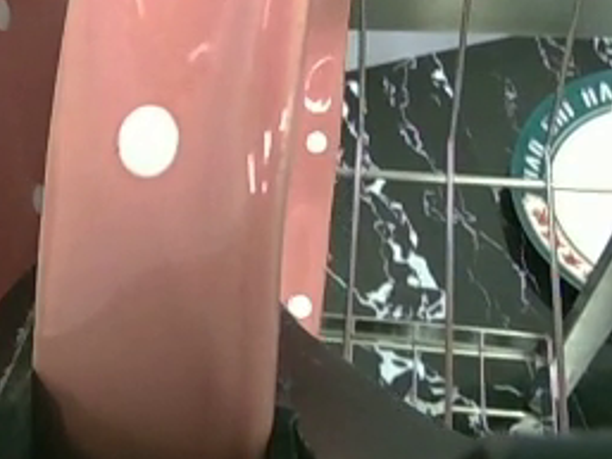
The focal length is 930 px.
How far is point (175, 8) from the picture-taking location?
0.089 meters

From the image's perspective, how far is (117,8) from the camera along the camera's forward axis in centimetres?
9.1

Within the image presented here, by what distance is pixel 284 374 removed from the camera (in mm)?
94

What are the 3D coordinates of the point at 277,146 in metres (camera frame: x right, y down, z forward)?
(-0.003, -0.008, 0.087)

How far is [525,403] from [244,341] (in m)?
0.545

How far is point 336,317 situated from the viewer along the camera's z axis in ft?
1.982

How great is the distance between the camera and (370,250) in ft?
2.169

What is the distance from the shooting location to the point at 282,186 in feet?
0.289

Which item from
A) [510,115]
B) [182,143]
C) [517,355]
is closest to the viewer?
[182,143]

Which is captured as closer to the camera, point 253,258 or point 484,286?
point 253,258

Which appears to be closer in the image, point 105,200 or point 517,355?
point 105,200

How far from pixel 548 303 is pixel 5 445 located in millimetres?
595

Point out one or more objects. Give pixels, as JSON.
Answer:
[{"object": "silver wire dish rack", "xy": [541, 193]}]

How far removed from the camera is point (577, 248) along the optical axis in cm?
64.7

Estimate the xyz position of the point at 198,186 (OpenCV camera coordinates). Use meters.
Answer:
(-0.010, -0.004, 0.087)

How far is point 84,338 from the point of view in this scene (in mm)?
91

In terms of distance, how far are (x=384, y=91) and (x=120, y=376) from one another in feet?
2.141
